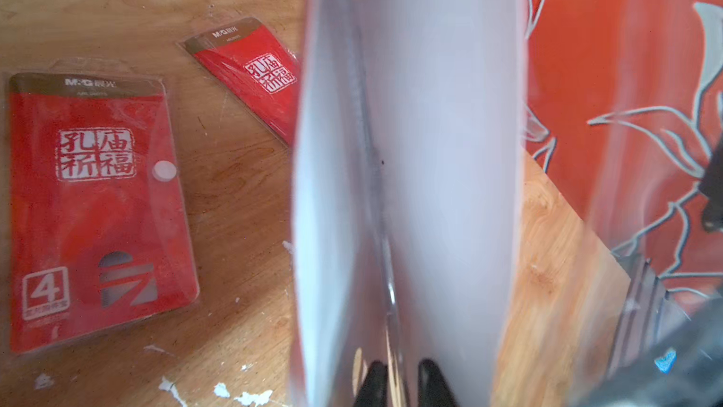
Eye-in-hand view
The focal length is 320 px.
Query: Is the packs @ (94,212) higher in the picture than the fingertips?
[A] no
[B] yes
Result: [B]
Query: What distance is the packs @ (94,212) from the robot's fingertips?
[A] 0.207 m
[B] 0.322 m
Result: [A]
